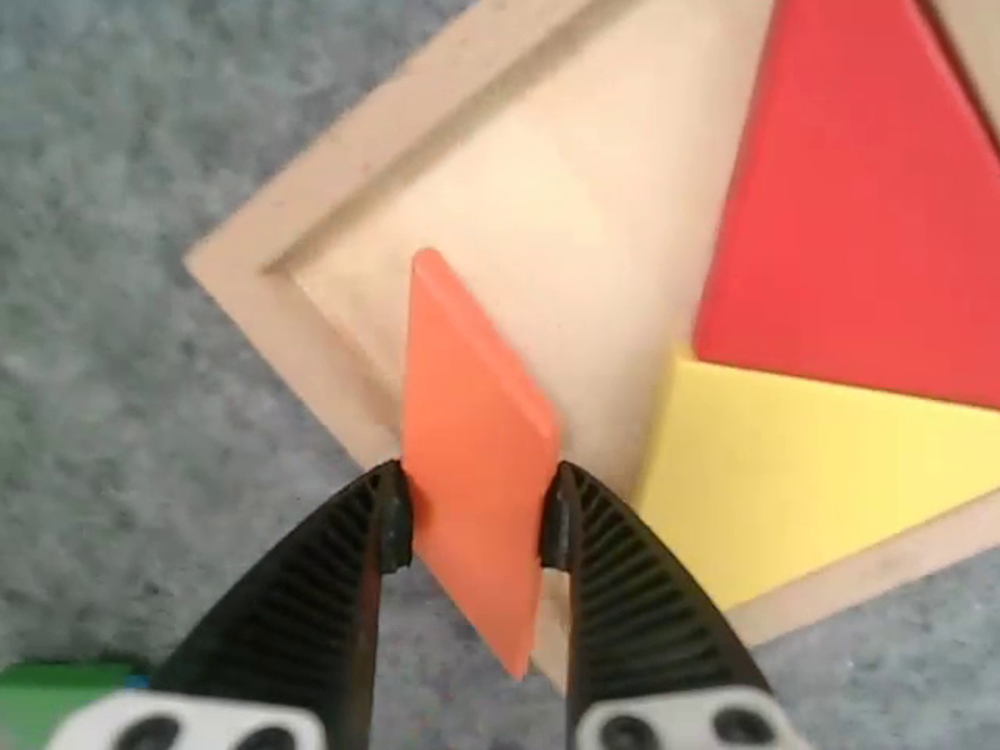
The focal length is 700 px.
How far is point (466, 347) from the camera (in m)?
0.115
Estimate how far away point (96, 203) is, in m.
0.127
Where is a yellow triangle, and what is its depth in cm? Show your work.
Pixel: (811, 469)
Edges: (647, 476), (928, 521)
Apparent size = √((928 − 647)² + (521 − 476)²) = 285 px
Real size ≈ 4.9 cm
Depth = focal length × real size / apparent size = 700 × 4.9 / 285 = 12.0 cm
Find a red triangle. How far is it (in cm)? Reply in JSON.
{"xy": [852, 188], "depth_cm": 10.4}
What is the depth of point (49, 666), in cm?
17.5
